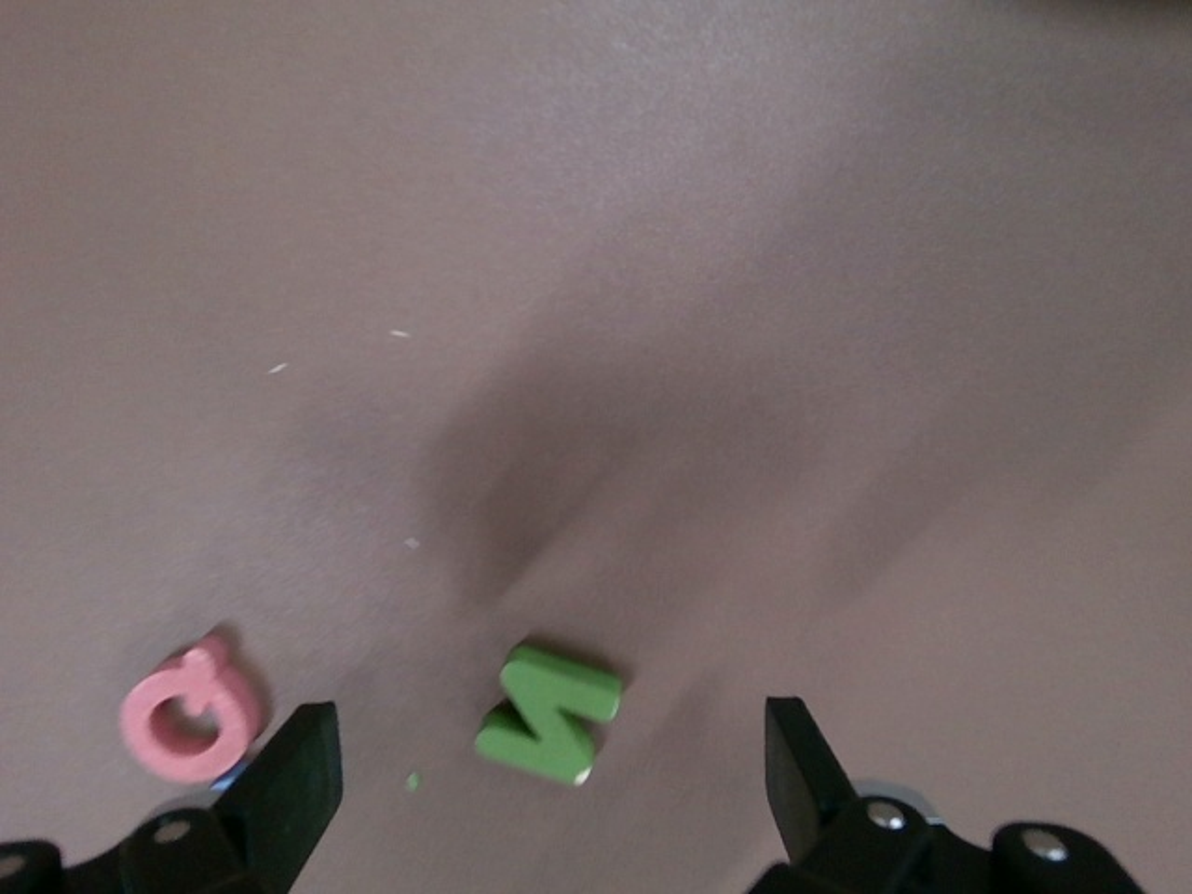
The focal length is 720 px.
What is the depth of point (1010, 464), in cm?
18.1
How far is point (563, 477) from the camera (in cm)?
18.1
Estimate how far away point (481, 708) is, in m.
0.195
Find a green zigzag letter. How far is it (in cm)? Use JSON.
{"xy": [552, 714], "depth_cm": 19.0}
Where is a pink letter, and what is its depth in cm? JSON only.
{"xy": [187, 717], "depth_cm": 19.5}
